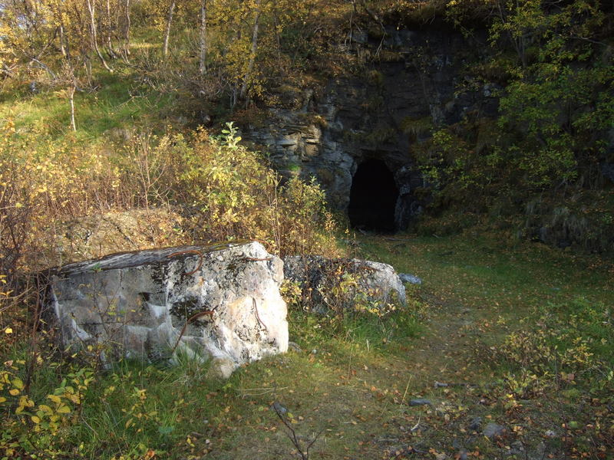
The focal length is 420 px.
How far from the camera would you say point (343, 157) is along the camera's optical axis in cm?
1598

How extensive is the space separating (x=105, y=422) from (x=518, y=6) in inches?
592

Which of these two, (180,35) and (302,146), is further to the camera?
(180,35)

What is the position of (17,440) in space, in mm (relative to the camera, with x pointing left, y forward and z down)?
(2150, 3100, 1564)

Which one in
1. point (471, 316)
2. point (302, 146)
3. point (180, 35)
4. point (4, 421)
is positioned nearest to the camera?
point (4, 421)

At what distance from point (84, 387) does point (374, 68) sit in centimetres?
1584

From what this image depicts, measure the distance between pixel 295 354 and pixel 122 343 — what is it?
1928 millimetres

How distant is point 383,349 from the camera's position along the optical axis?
571cm

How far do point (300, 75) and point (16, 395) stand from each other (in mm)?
14302

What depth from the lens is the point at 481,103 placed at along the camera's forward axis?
1530 cm

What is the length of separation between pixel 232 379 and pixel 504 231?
34.6 ft

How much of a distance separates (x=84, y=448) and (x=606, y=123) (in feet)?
41.4

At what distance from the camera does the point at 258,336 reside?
4.80 m

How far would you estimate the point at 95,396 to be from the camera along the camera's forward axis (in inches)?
143

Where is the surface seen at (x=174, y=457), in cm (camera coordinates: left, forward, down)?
(103, 324, 177)

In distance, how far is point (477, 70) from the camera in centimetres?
1532

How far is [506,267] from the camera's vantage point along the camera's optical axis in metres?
10.5

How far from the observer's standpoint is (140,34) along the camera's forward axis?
21.5 metres

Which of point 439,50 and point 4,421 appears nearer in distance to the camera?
point 4,421

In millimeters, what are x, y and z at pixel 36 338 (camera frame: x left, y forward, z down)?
(2644, 4082, 1062)

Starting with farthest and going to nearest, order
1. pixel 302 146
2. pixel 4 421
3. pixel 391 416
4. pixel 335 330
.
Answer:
pixel 302 146 > pixel 335 330 > pixel 391 416 > pixel 4 421

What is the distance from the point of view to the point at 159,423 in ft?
11.5

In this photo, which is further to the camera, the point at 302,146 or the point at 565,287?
the point at 302,146
